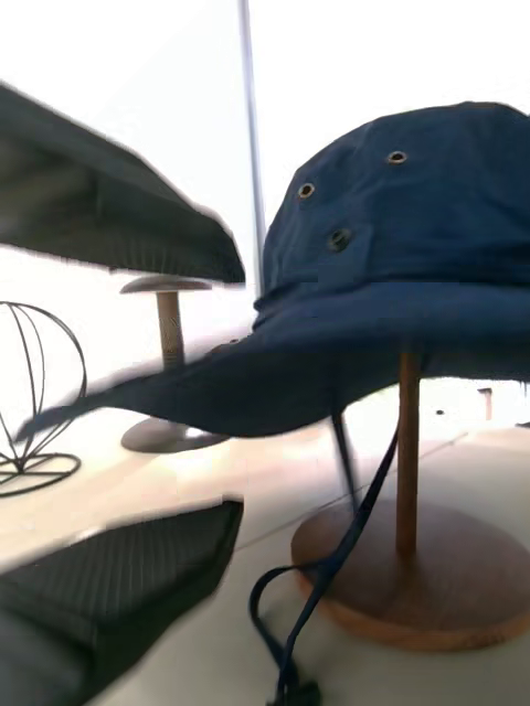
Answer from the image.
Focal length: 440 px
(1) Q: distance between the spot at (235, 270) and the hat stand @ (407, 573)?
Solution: 8.7 inches
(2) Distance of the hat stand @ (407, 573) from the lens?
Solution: 9.4 inches
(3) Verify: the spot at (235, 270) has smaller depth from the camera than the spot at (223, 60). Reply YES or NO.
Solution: YES
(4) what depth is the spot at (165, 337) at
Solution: 22.6 inches
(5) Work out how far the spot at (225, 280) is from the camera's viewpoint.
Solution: 3.7 inches
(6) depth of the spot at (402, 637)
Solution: 7.8 inches
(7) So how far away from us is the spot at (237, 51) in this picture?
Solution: 38.0 inches
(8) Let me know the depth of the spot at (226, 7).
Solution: 37.3 inches
